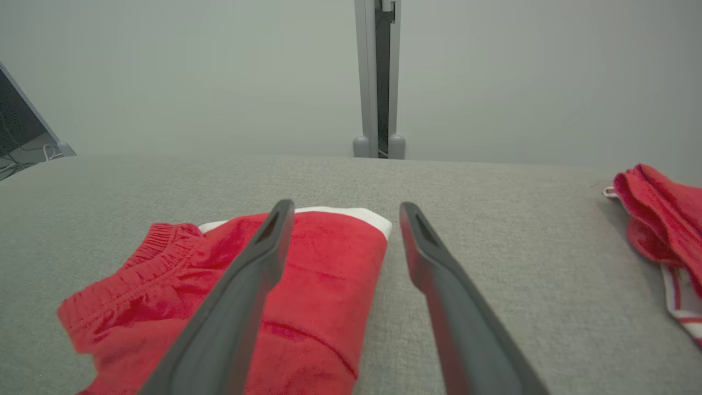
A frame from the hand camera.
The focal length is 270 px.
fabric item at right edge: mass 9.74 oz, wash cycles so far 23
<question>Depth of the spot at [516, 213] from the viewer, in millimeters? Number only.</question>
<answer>238</answer>
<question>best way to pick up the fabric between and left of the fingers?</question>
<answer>Pinch a raised fold gently and lift slowly so the soft fabric doesn't slip or drag.</answer>
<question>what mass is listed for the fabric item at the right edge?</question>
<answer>It's listed at 9.74 oz.</answer>
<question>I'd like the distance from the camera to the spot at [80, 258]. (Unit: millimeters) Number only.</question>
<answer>232</answer>
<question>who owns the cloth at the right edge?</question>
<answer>Can't tell who owns it from the photo.</answer>
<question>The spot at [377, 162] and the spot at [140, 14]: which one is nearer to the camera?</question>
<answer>spot at [377, 162]</answer>
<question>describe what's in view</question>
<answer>Two gripper fingers point over a grey surface with red and white fabric items on the left and right, in front of pale panels with a vertical metal frame between them.</answer>
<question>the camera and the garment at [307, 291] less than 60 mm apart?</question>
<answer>nope</answer>
